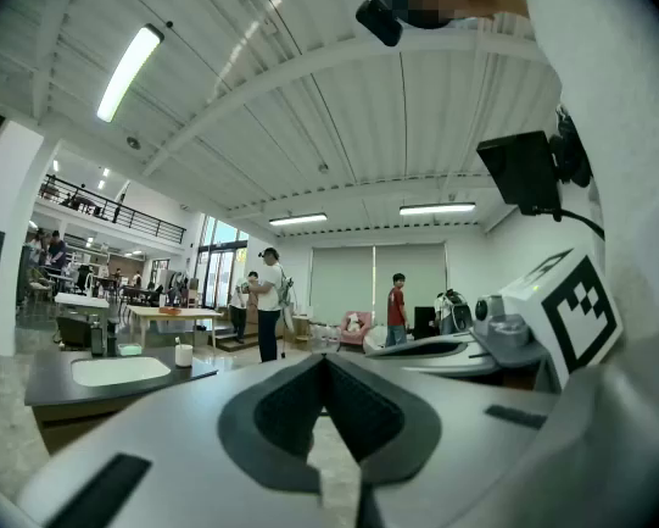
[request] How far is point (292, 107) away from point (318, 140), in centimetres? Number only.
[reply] 45.5
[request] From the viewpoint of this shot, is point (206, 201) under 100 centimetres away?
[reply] no
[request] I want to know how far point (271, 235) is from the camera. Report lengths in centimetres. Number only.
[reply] 431.5
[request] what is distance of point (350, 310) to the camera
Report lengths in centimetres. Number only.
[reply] 397.9
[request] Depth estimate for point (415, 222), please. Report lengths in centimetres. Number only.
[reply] 361.4
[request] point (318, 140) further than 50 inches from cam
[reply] yes
